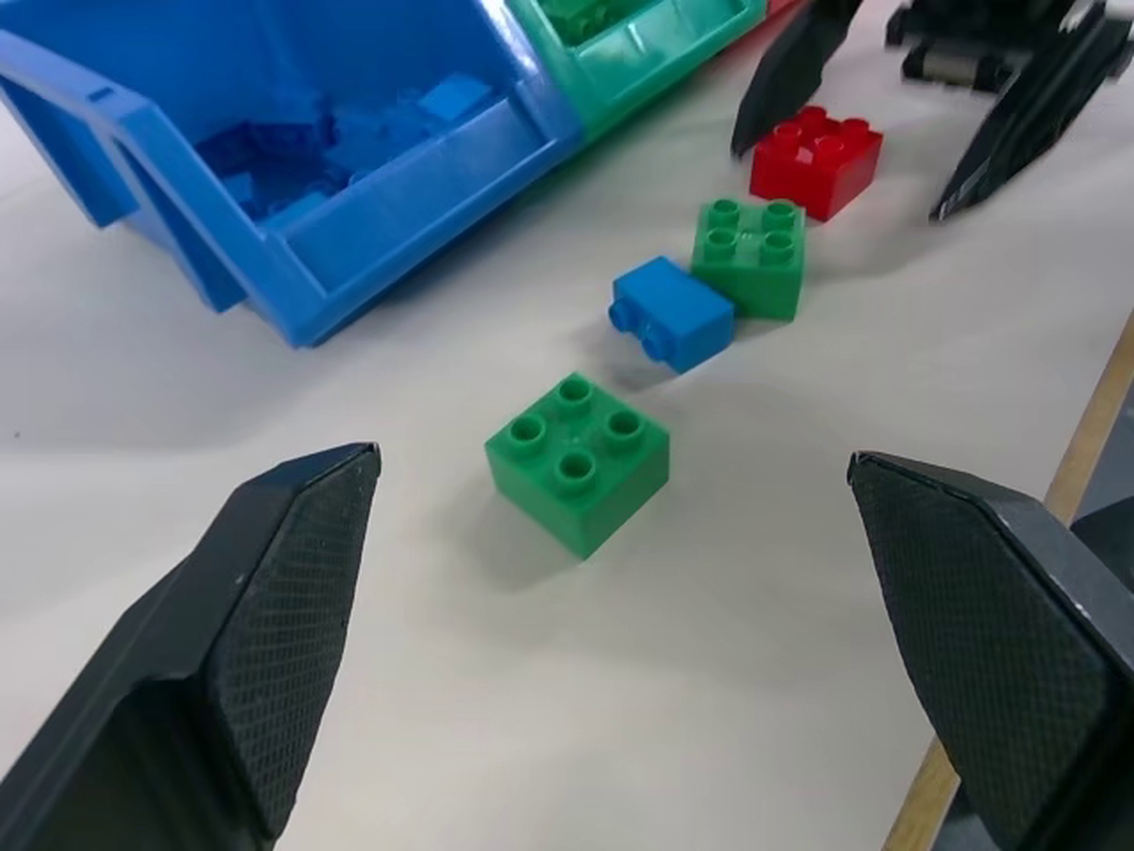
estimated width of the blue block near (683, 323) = 3.6 centimeters
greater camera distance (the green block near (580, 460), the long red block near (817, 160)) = the long red block
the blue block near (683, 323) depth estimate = 19.3 centimeters
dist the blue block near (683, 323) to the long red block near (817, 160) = 8.8 centimeters
